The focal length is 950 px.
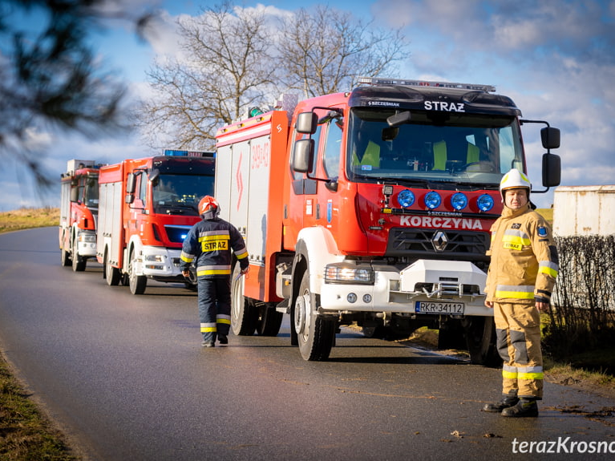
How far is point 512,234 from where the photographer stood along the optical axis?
7993 millimetres

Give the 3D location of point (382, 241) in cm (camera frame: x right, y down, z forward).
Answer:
(81, 12, 1020)

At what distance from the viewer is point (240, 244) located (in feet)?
41.2

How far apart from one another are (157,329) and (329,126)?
468 cm

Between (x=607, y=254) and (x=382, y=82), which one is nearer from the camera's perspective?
(x=382, y=82)

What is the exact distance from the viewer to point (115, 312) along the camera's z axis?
1612cm

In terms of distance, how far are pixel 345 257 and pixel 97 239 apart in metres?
16.8

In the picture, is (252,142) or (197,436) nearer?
(197,436)

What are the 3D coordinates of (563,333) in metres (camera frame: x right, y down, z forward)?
(3.47, 1.39, 12.90)

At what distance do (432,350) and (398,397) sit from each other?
158 inches

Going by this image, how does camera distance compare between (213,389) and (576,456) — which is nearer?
(576,456)

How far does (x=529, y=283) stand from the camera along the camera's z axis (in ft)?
26.1

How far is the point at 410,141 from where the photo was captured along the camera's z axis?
10514mm

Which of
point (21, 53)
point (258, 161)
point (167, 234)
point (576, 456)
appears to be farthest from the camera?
point (167, 234)

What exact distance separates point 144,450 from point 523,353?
3.23 meters

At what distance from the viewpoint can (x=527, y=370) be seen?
7798 mm

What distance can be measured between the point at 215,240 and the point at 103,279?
13.2 m

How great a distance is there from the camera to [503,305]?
26.3 feet

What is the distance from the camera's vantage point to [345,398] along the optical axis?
8.58 m

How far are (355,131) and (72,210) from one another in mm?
20216

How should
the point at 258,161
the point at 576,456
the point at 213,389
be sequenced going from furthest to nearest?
the point at 258,161, the point at 213,389, the point at 576,456

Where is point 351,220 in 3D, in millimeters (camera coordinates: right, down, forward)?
(471, -111, 10135)

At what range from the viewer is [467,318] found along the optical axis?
1096 cm
